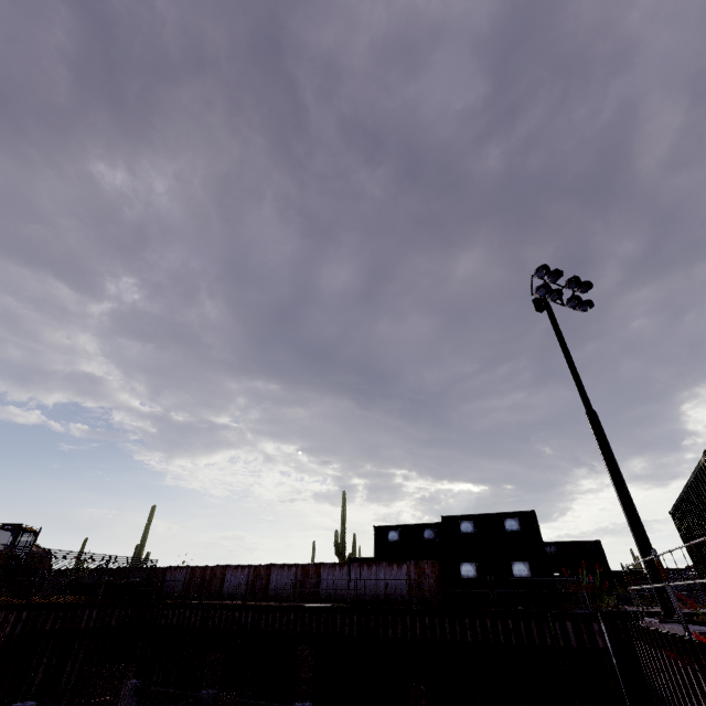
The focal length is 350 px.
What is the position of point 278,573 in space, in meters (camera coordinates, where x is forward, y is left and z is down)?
(24.86, 5.24, 15.50)

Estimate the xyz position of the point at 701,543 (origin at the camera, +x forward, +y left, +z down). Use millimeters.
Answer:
(8070, -7957, 4350)

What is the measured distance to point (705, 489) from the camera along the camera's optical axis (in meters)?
6.64

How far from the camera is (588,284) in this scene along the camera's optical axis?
14.7m

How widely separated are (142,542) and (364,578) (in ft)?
108

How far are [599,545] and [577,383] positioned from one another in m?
31.7

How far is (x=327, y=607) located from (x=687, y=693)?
17936 mm

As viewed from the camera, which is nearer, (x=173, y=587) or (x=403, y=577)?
(x=403, y=577)

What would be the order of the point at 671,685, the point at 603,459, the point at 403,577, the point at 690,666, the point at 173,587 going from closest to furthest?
the point at 690,666 < the point at 671,685 < the point at 603,459 < the point at 403,577 < the point at 173,587

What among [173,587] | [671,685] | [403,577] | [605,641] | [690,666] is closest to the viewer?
[690,666]

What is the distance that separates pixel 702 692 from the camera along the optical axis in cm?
584

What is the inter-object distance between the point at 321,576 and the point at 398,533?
23.2 ft

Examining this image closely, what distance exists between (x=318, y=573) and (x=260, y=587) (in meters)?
3.75

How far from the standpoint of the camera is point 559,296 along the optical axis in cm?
1398

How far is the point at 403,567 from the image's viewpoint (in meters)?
22.0

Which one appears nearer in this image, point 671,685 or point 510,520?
point 671,685

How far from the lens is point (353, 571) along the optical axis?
22969 millimetres

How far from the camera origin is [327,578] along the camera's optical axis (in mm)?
23391

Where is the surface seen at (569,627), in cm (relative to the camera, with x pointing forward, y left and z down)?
(1587, -974, 1232)

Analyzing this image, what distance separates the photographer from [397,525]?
28094mm

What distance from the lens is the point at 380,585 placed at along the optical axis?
72.0 feet

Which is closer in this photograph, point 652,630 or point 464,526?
point 652,630

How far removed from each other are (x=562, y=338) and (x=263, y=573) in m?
24.8
